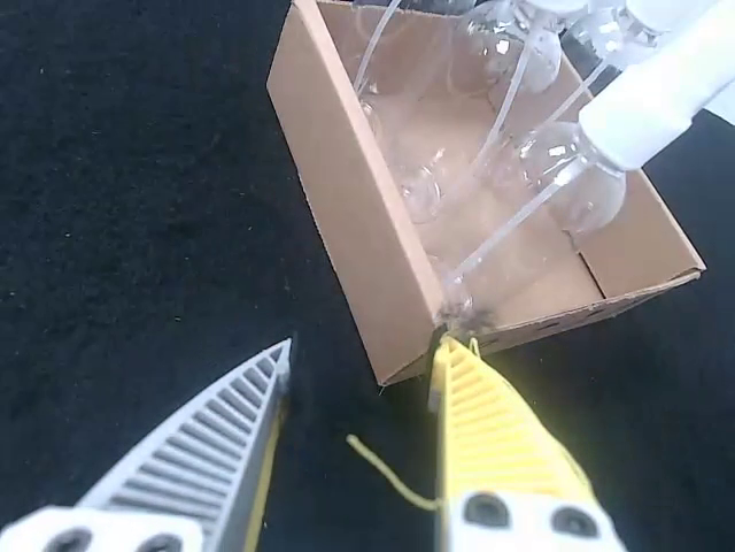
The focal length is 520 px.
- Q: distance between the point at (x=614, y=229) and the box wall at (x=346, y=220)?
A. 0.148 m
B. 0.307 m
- A
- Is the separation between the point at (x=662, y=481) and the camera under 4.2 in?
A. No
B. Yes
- A
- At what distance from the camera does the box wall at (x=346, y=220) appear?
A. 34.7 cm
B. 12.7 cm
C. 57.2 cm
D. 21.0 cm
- D
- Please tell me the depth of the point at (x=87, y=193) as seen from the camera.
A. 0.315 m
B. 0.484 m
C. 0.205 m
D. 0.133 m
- C
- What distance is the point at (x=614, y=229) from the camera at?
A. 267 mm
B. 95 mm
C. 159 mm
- A
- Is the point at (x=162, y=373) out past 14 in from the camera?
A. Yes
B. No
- B
